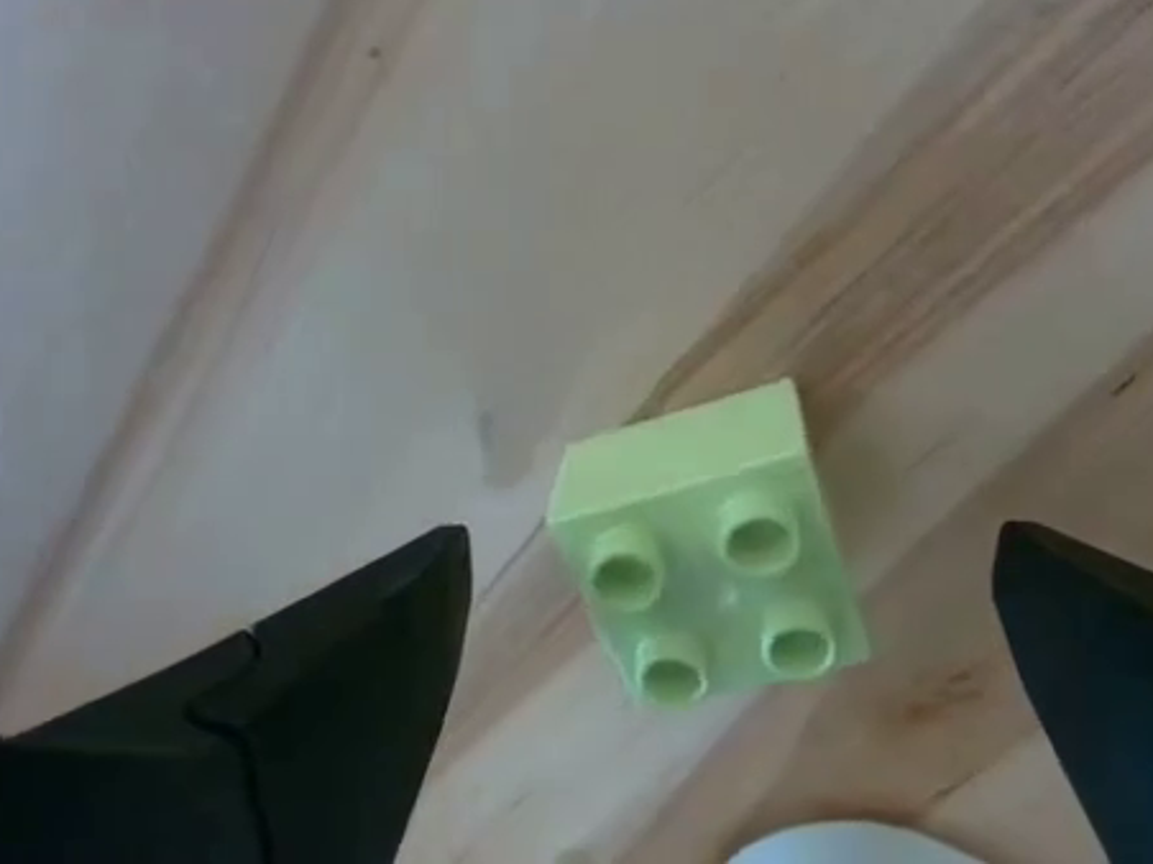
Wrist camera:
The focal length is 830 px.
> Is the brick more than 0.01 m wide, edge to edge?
Yes
